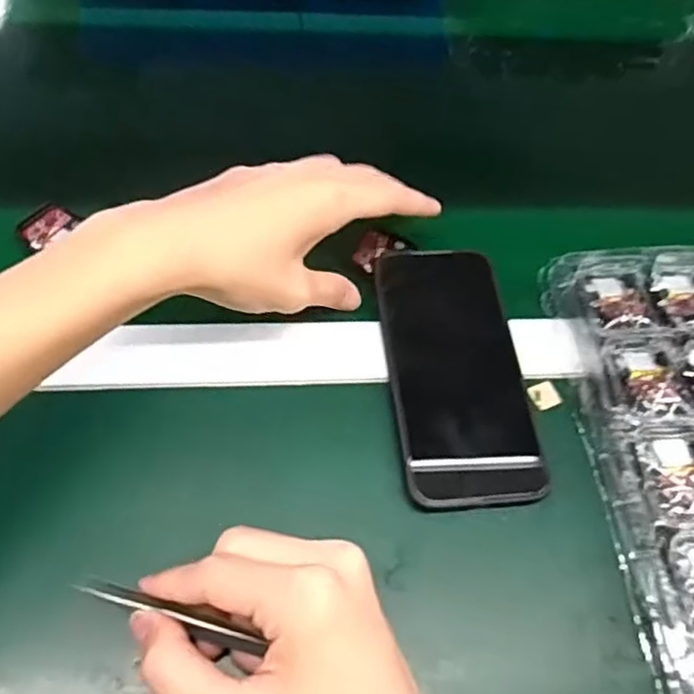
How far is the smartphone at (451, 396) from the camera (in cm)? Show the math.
Edges: (440, 251), (481, 508)
Physical span across the view ≈ 15.3 cm
Apparent span = √((481 − 440)² + (508 − 251)²) = 260 px
Focal length ≈ 670 px
Depth = focal length × physical span / apparent span = 670 × 15.3 / 260 = 39.4 cm
